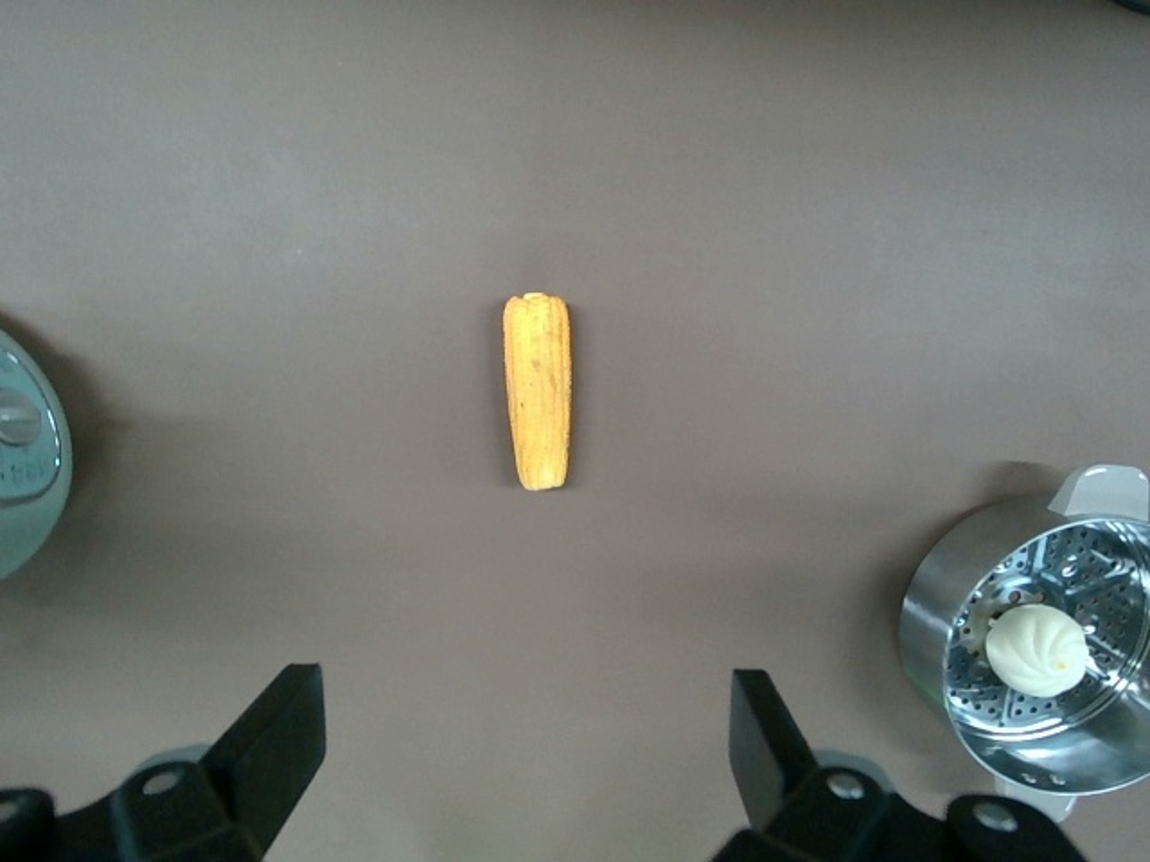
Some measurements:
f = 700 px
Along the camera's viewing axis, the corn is 533 mm out.
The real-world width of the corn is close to 52 mm.
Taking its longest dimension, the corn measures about 153 mm.
